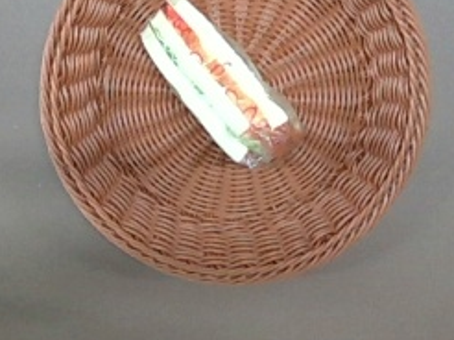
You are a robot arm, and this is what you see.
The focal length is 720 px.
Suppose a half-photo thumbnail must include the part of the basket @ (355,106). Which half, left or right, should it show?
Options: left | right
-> right
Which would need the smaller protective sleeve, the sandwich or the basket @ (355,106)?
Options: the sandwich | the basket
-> the sandwich
